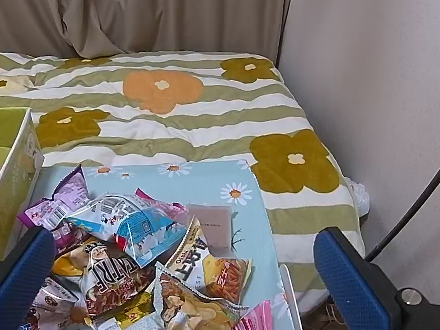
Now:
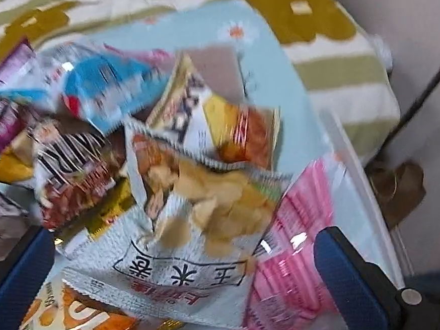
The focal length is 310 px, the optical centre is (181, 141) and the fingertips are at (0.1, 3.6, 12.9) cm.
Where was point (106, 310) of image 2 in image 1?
out of view
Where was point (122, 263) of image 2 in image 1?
out of view
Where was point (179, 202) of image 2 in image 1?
[182, 315]
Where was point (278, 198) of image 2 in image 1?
[237, 320]
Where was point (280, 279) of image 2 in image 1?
out of view
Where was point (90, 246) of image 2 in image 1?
[121, 329]
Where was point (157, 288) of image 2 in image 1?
out of view
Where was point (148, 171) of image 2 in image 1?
[168, 296]
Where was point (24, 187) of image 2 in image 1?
[73, 282]
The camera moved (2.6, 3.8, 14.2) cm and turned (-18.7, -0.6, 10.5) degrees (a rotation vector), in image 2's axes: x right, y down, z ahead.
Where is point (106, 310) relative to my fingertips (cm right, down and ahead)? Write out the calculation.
Same point in image 1: out of view, so can't triangulate
Depth by eye ≈ 15.5 cm
Right of the camera ≈ -4.3 cm
Down from the camera ≈ 9.7 cm
From the fingertips = (right, down, depth) − fingertips = (-4.3, 9.7, 15.5) − (0.1, 3.6, 12.9) = (-4.4, 6.1, 2.6) cm
Is that point where the fingertips would close? no
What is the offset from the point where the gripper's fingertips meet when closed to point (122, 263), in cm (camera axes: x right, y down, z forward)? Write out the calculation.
Same point in image 1: out of view, so can't triangulate
Depth by eye ≈ 14.9 cm
Right of the camera ≈ -3.1 cm
Down from the camera ≈ 6.3 cm
From the fingertips = (right, down, depth) − fingertips = (-3.1, 6.3, 14.9) − (0.1, 3.6, 12.9) = (-3.2, 2.7, 2.0) cm
Is that point where the fingertips would close? no
